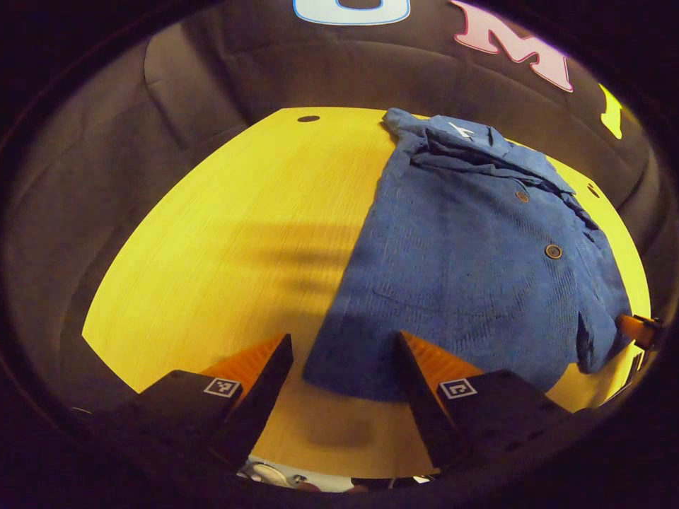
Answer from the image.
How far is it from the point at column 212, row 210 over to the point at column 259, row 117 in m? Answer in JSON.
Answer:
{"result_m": 0.554}
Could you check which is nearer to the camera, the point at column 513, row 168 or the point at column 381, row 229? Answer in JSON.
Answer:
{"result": "point at column 381, row 229"}
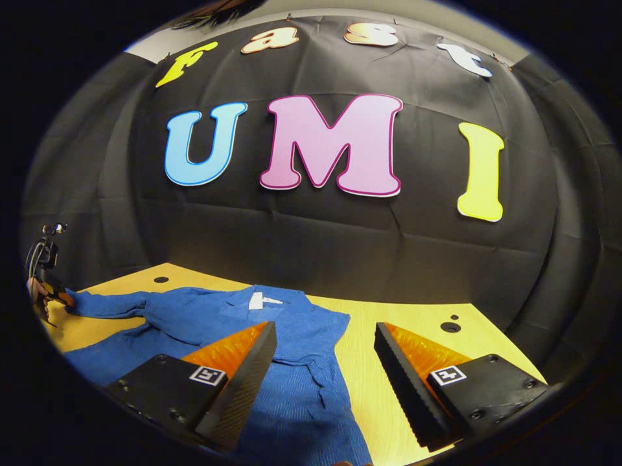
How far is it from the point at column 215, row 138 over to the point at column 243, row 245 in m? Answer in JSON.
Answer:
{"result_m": 0.367}
